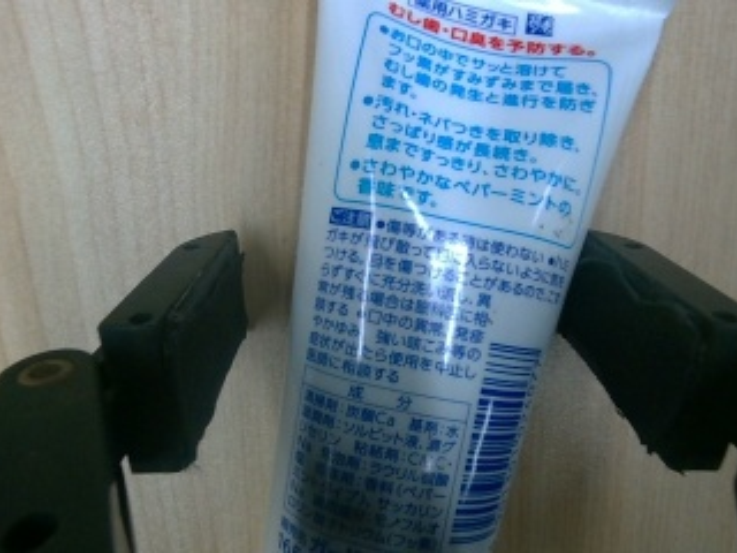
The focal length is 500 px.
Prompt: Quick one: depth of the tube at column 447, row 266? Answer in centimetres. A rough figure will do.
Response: Depth: 7 centimetres.

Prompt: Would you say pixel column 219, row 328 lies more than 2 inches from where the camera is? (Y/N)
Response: Y

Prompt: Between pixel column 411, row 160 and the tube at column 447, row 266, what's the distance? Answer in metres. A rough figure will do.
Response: About 0.02 metres.

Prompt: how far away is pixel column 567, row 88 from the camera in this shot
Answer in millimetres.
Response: Approximately 77 millimetres.

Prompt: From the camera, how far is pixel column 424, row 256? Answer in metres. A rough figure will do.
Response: Depth: 0.07 metres.

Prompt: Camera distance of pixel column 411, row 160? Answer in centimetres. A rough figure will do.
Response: It's about 8 centimetres away.

